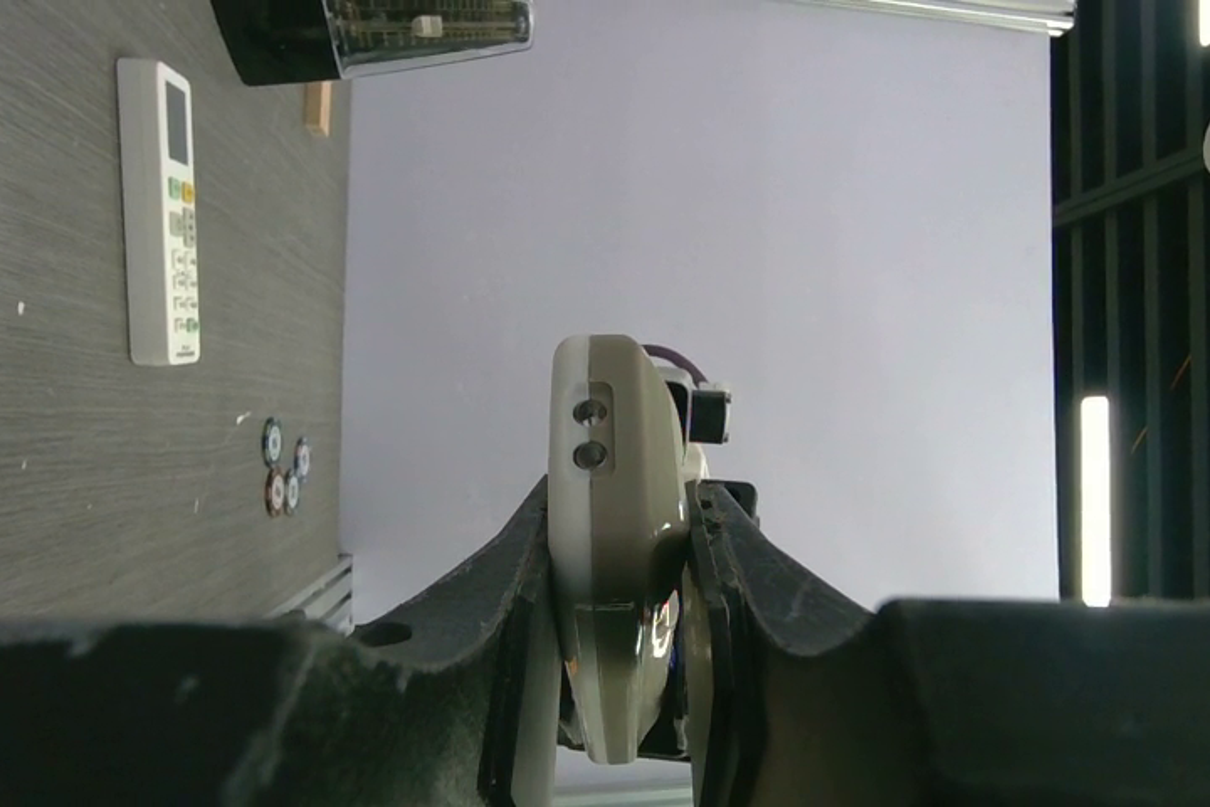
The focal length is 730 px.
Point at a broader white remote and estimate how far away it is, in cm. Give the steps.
Pixel: (157, 101)
Edge pixels: (153, 61), (166, 363)
Size in pixels = √((166 − 153)² + (363 − 61)²) = 302 px
Physical size ≈ 14.7 cm
Depth = focal length × physical size ÷ size in pixels = 730 × 14.7 ÷ 302 = 35.5 cm
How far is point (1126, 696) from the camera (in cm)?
3.2
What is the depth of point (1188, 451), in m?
2.300
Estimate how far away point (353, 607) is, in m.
0.826
